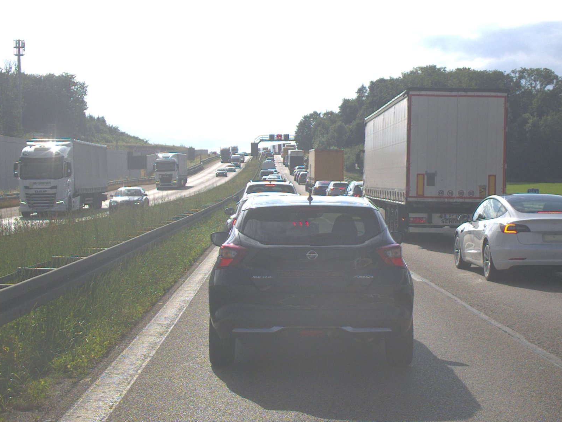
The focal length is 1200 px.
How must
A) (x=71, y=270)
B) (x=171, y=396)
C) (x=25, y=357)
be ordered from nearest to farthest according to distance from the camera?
(x=171, y=396), (x=25, y=357), (x=71, y=270)

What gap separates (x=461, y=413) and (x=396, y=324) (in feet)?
4.70

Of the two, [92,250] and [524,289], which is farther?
[524,289]

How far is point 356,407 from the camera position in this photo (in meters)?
8.61

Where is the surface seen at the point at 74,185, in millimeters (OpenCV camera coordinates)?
(-10994, -1332, 64285)

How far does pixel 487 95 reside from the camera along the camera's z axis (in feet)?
100.0

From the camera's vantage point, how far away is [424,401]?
8756 millimetres

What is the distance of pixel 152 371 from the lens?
1015 centimetres

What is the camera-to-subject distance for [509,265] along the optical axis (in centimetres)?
1935

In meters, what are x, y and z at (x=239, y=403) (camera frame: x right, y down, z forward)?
(-0.30, 1.38, 8.72)

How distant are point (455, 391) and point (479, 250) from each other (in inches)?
501

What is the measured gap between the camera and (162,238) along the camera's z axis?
22170 mm

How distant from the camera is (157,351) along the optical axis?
11394mm

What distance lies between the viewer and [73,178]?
211ft

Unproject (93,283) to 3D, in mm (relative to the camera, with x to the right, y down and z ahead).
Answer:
(-2083, 799, 13384)

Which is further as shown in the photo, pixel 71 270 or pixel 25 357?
pixel 71 270

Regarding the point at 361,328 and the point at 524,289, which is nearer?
the point at 361,328

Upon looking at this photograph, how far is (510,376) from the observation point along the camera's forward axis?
999 centimetres

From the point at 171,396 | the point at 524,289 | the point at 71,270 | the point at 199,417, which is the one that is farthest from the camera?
the point at 524,289

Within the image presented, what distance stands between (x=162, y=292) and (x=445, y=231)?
609 inches

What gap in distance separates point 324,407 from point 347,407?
0.18m

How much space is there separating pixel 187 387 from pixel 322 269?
4.82ft

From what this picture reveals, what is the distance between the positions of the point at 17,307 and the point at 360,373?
2888 mm
